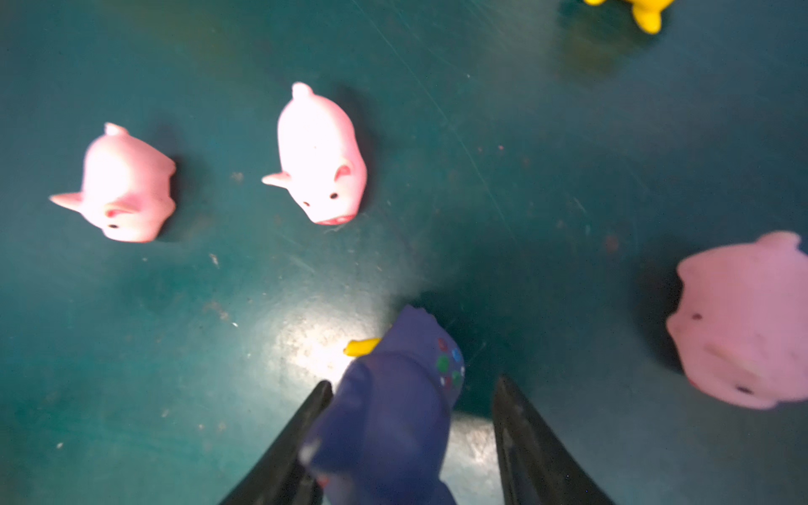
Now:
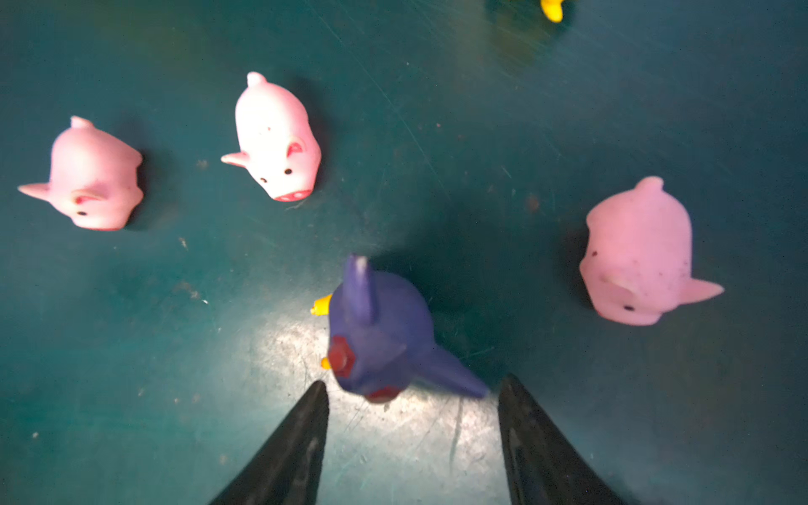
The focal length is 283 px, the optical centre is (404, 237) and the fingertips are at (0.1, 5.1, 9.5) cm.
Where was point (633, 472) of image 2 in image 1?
out of view
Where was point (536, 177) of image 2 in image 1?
[616, 214]
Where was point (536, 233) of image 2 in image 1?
[613, 279]
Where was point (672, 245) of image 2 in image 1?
out of view
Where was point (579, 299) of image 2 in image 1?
[661, 360]
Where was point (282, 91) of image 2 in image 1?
[330, 104]
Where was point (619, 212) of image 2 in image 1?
[737, 272]
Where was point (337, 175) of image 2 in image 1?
[382, 198]
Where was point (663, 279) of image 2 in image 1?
[799, 363]
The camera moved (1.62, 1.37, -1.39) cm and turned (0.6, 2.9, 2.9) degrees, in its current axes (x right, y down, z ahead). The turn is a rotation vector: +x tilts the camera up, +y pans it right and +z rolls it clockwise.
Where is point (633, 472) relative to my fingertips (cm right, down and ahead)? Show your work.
In image 1: out of view, so can't triangulate
Depth ≈ 11.8 cm
Right of the camera ≈ 9.5 cm
Down from the camera ≈ 9.2 cm
Offset = (right, down, depth) - fingertips = (9.5, 9.2, 11.8) - (0.1, 5.1, 9.5) = (9.4, 4.1, 2.3) cm
Would closing now pinch that exact spot? no
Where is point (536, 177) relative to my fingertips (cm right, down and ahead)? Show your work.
In image 1: (616, 214)
Lens distortion: small
Without the rotation = (616, 214) rotated by (-0.6, -2.9, -2.9) degrees = (593, 208)
Shift in x = 593 - 536 = 57 px
Pixels from centre = 593 - 404 = 189 px
Depth = (focal length · move right - pixels from centre · move ahead) / shift = (283 · 1.62 - 189 · (-1.39)) / 57 = (458.46 - (-262.71)) / 57 = 721.17 / 57 = 12.7 cm
Right of the camera ≈ 5.9 cm
Down from the camera ≈ -2.5 cm
Offset = (right, down, depth) - fingertips = (5.9, -2.5, 12.7) - (0.1, 5.1, 9.5) = (5.8, -7.6, 3.2) cm
Would closing now pinch that exact spot? no
